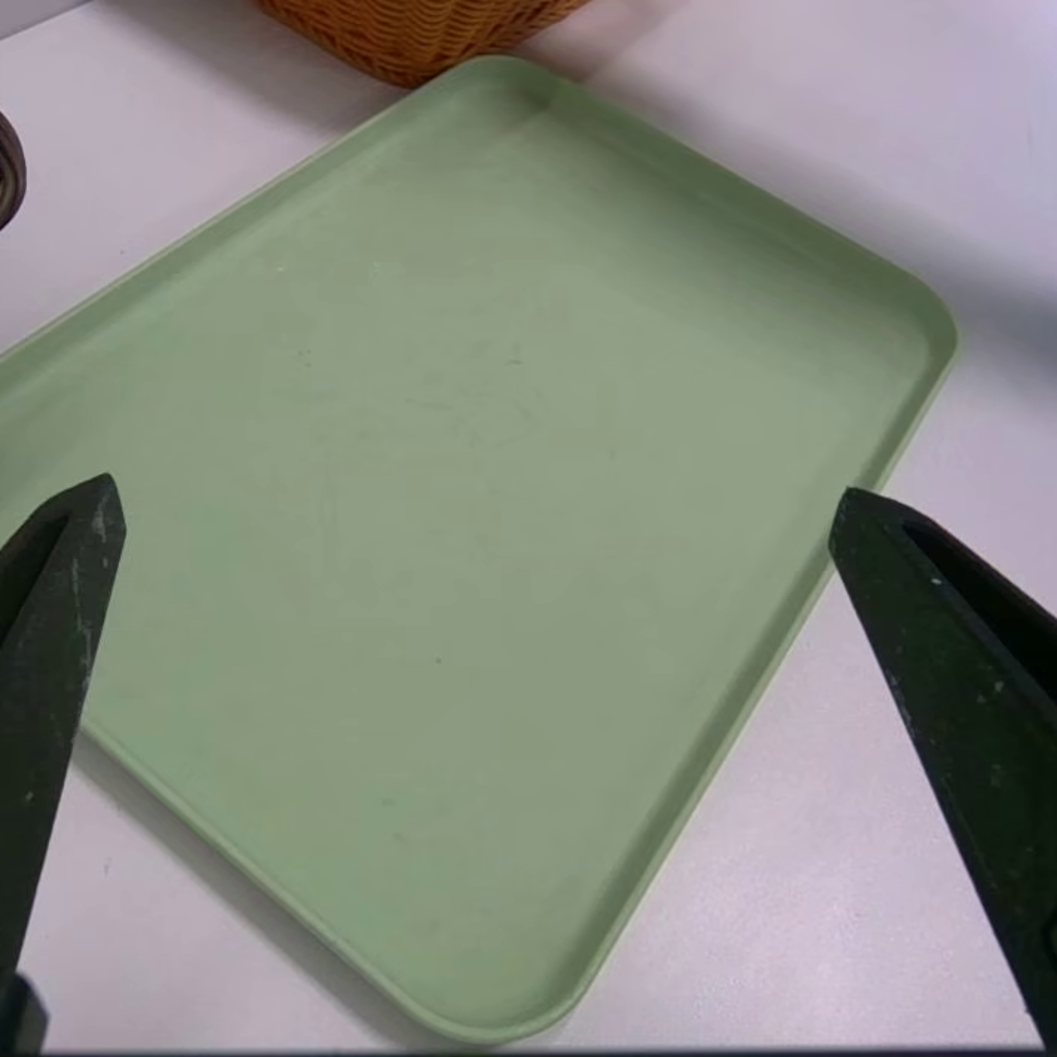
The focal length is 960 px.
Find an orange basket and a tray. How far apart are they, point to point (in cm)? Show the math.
Orange basket: at (402, 39), depth ≈ 44.8 cm
Tray: at (488, 399), depth ≈ 36.7 cm
Difference across the image ≈ 18.5 cm
Depth difference = 44.8 - 36.7 = 8.1 cm
Total distance = √(difference across the image² + depth difference²) = √(18.5² + 8.1²) = 20.2 cm
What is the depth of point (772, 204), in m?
0.445
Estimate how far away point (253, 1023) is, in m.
0.243
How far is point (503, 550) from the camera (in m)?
0.330
